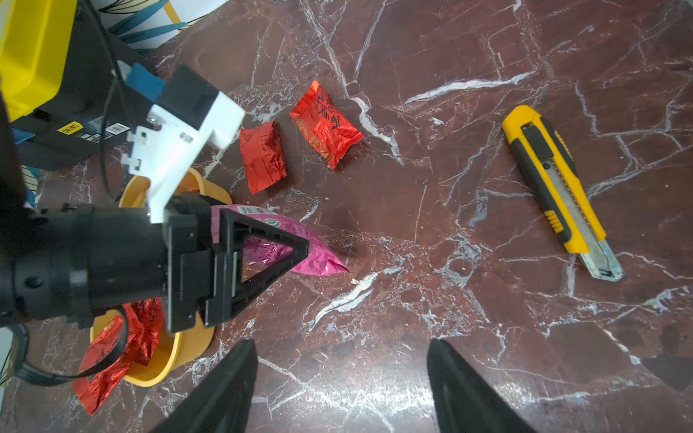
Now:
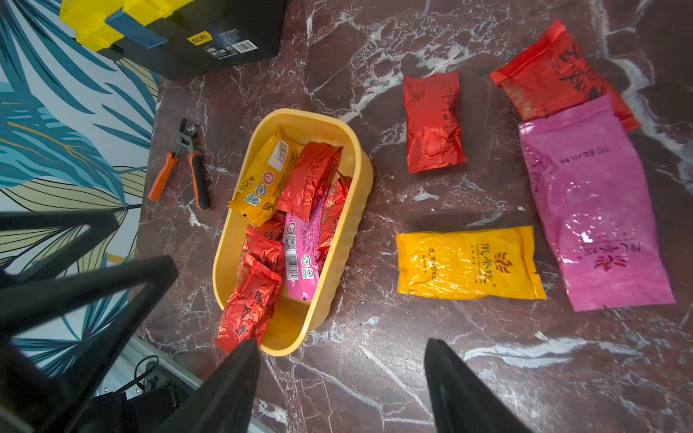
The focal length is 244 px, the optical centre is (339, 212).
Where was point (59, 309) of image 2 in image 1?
moved
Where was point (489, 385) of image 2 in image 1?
[334, 335]
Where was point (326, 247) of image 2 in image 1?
hidden
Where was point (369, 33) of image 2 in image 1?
hidden
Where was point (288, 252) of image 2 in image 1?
hidden
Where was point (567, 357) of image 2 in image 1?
[370, 289]
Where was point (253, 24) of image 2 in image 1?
[119, 109]
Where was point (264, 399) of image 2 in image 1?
out of view
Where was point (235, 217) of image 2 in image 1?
hidden
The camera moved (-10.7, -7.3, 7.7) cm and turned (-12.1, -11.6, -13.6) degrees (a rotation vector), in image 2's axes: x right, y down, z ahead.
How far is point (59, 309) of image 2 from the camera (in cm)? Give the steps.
Match in image 1: it moved, so can't triangulate
Depth ≈ 9.8 cm
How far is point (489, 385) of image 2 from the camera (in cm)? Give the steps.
Match in image 1: (334, 335)
Lens distortion: small, but non-square pixels can throw off triangulation
Depth ≈ 21.8 cm
